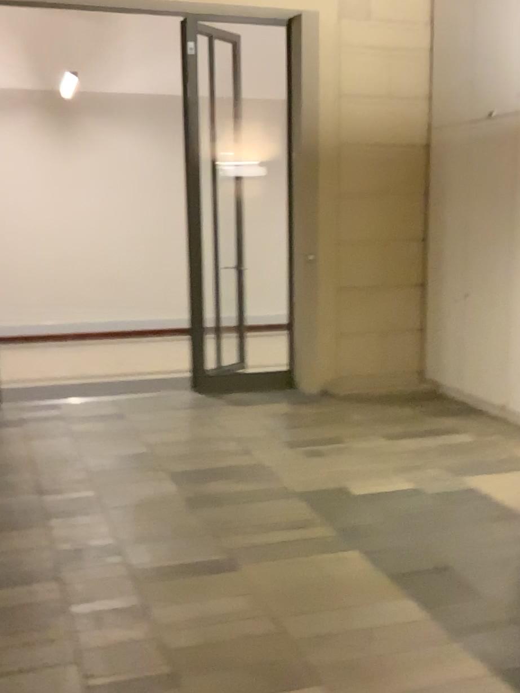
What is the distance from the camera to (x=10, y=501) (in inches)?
193

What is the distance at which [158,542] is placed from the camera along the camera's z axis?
4280 mm

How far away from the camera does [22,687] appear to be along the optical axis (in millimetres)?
3029

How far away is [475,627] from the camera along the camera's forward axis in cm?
337

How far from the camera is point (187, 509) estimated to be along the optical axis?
473 cm

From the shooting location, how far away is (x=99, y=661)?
125 inches

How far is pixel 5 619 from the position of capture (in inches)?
139

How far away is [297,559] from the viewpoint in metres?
4.06

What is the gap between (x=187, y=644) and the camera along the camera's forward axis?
10.8ft
